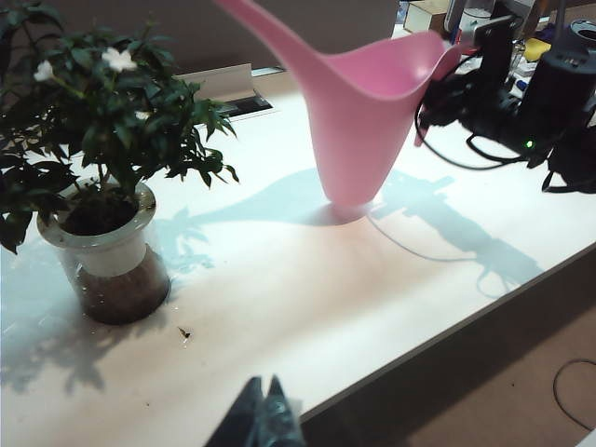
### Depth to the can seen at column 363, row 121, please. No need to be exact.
49 centimetres

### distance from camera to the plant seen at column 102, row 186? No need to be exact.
43 centimetres

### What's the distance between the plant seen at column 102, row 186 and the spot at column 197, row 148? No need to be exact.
10 centimetres

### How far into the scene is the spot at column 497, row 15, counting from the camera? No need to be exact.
114 centimetres

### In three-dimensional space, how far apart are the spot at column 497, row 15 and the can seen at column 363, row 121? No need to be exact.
90 centimetres

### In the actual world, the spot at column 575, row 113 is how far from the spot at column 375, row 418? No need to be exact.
93 centimetres

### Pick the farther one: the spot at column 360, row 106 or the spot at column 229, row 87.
the spot at column 229, row 87

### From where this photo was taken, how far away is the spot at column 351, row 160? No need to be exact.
54 centimetres

